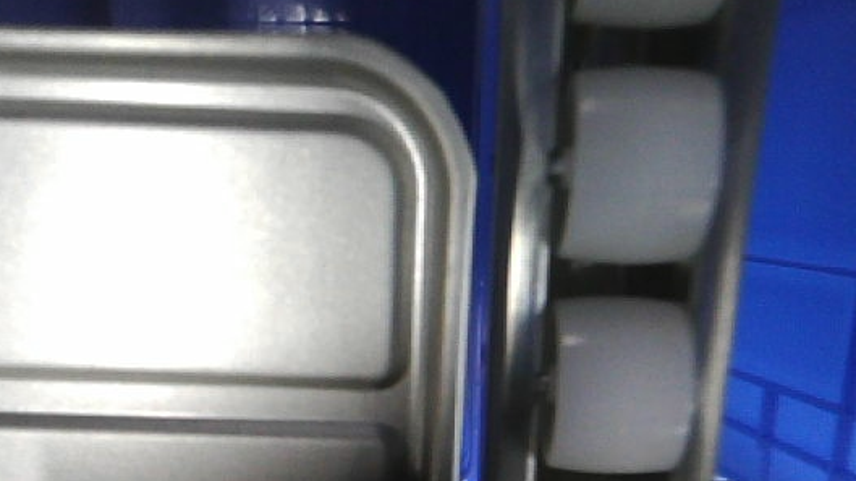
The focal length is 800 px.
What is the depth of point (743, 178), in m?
0.133
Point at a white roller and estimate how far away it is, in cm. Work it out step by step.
Position in the image: (646, 161)
Endpoints: (569, 160), (720, 172)
Apparent span = sqrt((720 - 569)^2 + (172 - 160)^2) = 151 px
True span ≈ 2.4 cm
Distance = focal length * true span / apparent span = 800 * 2.4 / 151 = 12.7 cm
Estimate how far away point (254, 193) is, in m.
0.105
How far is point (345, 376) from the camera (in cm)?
11.3
